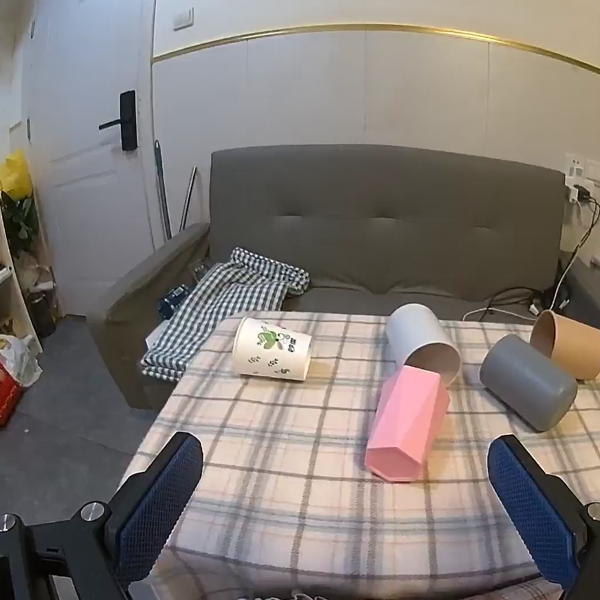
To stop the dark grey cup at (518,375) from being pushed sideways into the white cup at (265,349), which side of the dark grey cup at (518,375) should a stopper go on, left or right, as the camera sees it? left
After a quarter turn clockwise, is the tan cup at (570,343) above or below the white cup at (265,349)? below
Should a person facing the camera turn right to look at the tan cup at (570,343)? no
